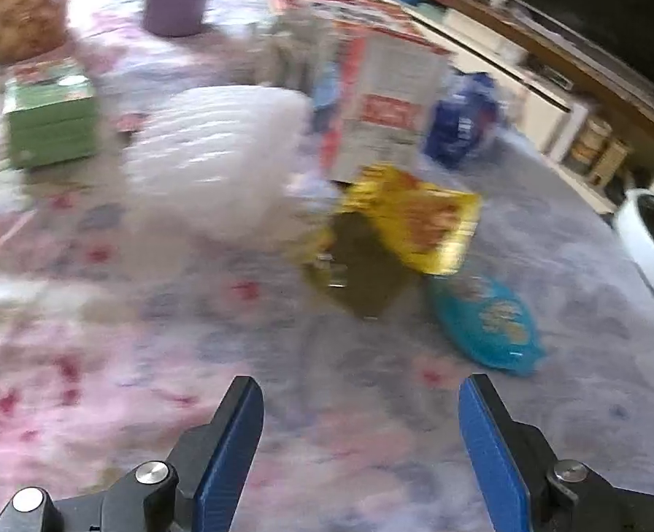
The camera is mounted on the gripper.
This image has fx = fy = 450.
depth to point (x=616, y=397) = 20 centimeters.
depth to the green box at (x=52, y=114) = 18 centimeters.
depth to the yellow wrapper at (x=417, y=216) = 17 centimeters.
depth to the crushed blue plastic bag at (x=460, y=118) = 28 centimeters.
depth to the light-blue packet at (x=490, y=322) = 20 centimeters.
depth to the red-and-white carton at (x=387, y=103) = 22 centimeters.
